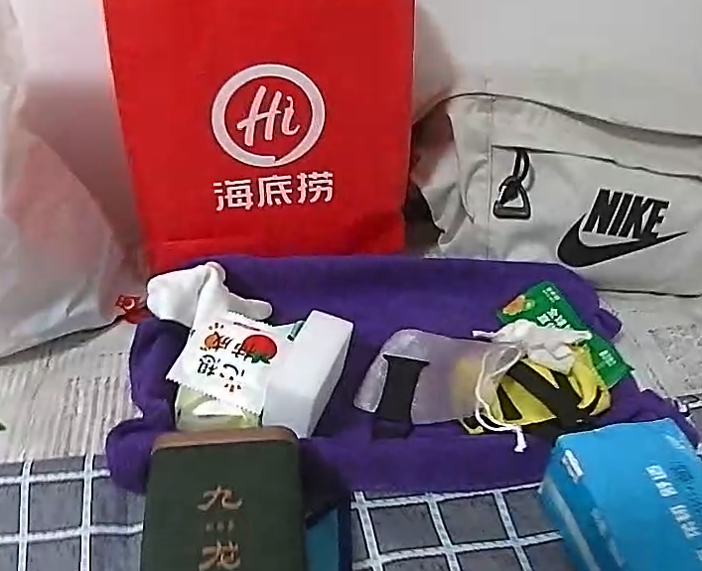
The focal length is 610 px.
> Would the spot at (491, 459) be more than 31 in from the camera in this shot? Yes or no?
no
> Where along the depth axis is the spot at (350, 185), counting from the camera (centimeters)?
50.4 cm
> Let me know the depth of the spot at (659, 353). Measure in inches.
19.1 in
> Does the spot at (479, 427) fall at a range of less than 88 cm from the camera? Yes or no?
yes
